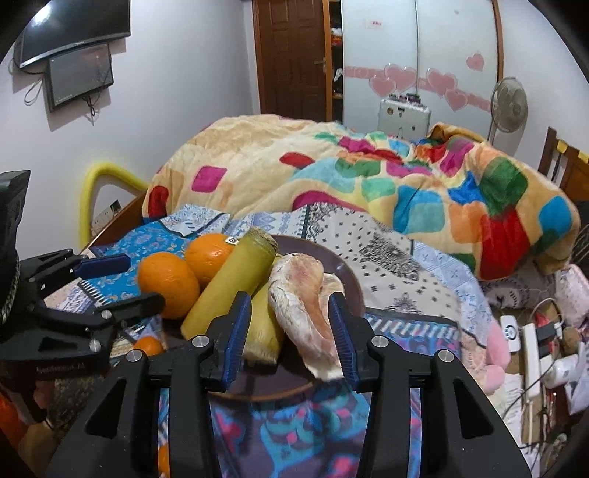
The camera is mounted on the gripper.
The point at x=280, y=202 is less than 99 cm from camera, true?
Yes
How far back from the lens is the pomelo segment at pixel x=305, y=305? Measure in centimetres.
15.2
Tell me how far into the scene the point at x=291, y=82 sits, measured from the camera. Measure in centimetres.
205.6
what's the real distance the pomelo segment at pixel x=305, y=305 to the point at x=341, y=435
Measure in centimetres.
10.9
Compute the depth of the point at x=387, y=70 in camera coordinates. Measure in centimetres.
127.3
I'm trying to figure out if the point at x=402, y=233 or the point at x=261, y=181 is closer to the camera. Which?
point at x=402, y=233
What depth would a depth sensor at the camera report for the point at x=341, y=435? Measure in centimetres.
12.1
